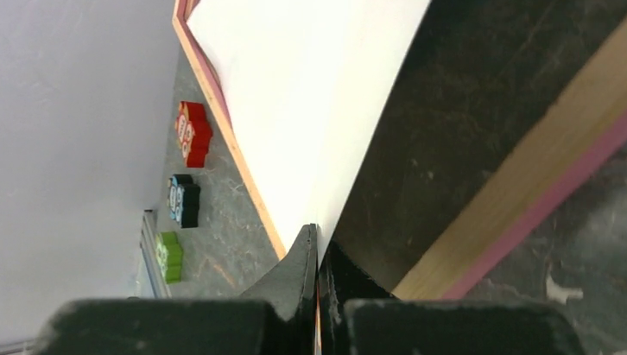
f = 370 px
- Find the distance between the blue toy block located at [184, 201] and the red toy block located at [193, 132]. Use a full sentence.
- The vector from the blue toy block located at [184, 201] to the red toy block located at [193, 132] has a length of 0.081 metres.
- From where this photo was taken, how far away is the blue toy block located at [184, 201]? Use a full sentence.
- The blue toy block located at [184, 201] sits 0.414 metres from the camera.
- Guess how far the red toy block located at [193, 132] is from the lens. Use a full sentence.
- From the viewpoint of this photo, the red toy block located at [193, 132] is 0.384 metres away.
- Estimate how far from the lens the spot at [230, 244] is. Use a full sentence.
- In this image, the depth of the spot at [230, 244] is roughly 0.346 metres.
- Tell me the distance between the camera and the spot at [525, 290]. Use a full sentence.
- In camera coordinates, the spot at [525, 290] has a depth of 0.127 metres.
- How distant is the spot at [230, 244] from the spot at [21, 75]? Use a full sentence.
- The spot at [21, 75] and the spot at [230, 244] sit about 0.388 metres from each other.
- Checking: how far is the spot at [21, 75] from my camera right now? Use a full sentence.
- The distance from the camera to the spot at [21, 75] is 0.493 metres.
- How far is the spot at [233, 42] from where the picture was taken? Use a full sentence.
- Relative to the camera, the spot at [233, 42] sits at a depth of 0.332 metres.
